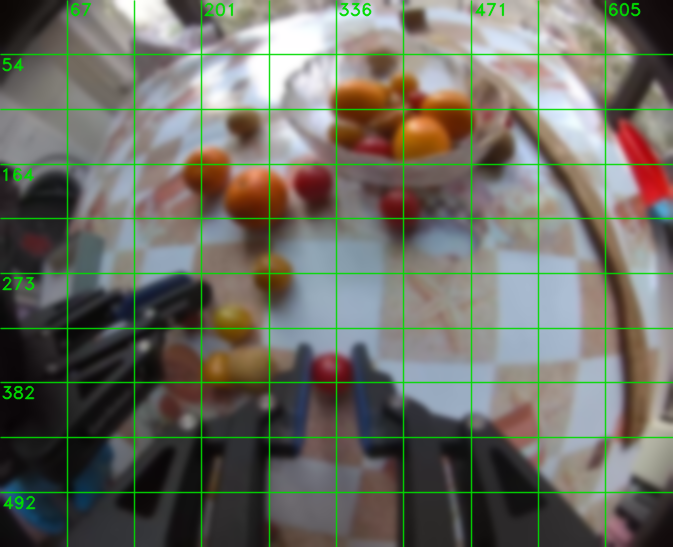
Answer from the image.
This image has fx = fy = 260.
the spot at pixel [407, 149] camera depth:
11 cm.
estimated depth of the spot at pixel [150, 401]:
16 cm.
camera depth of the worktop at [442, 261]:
13 cm.
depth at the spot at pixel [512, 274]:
12 cm.
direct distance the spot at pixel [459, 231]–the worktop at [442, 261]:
2 cm.
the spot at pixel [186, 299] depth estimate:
13 cm.
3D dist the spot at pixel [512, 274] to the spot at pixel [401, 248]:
7 cm.
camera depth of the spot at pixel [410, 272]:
13 cm.
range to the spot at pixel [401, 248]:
14 cm.
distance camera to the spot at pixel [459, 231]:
13 cm.
